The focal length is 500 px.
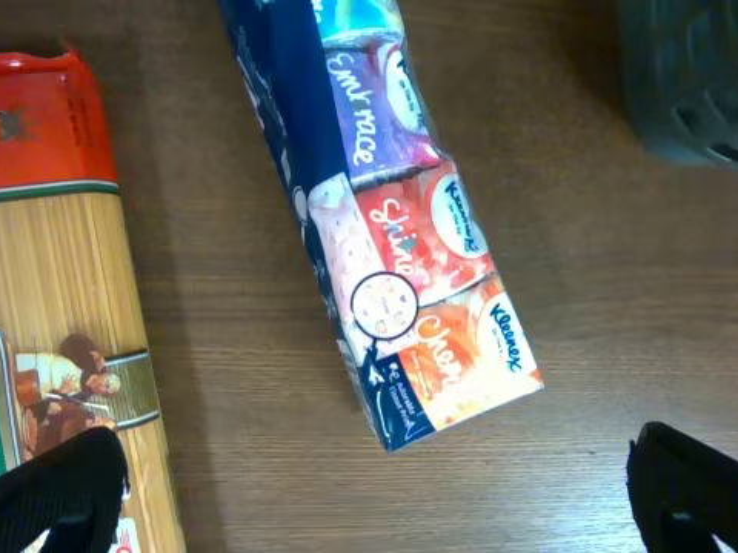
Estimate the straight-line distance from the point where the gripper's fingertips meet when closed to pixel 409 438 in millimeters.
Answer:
113

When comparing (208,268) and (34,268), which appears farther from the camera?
(208,268)

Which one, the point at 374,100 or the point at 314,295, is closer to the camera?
the point at 374,100

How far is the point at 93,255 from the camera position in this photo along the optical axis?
0.718 feet

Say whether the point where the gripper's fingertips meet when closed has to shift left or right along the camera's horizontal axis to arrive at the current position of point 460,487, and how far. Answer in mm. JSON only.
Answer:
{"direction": "right", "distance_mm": 45}

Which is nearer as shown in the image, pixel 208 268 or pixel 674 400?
pixel 208 268

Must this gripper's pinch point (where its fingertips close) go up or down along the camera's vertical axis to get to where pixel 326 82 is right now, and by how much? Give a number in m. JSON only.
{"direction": "up", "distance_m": 0.109}

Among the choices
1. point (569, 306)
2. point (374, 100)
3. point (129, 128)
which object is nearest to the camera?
point (374, 100)

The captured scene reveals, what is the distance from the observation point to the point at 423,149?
0.200m

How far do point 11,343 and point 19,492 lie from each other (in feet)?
0.570

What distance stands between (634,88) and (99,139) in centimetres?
26.7

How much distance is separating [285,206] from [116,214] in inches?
3.02

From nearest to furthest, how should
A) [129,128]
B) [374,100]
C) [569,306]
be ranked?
[374,100] → [129,128] → [569,306]

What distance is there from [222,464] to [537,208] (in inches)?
8.29

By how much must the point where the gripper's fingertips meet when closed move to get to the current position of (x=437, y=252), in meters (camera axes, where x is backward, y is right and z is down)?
(-0.103, 0.025, -0.043)

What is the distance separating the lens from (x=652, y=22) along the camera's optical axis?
9.07 inches

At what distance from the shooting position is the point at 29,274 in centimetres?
21.2

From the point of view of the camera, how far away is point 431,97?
266 mm

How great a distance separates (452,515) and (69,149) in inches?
9.90

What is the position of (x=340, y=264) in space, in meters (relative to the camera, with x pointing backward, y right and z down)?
(-0.197, -0.011, -0.005)

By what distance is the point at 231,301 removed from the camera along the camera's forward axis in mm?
251

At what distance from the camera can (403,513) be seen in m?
0.256

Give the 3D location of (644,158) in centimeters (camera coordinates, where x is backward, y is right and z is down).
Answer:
(-27.7, 15.8, -6.7)

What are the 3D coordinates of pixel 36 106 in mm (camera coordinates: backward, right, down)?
(-214, -140, -72)

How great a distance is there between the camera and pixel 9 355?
0.210m

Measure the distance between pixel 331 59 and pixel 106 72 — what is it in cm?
12.7

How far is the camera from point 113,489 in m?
0.091
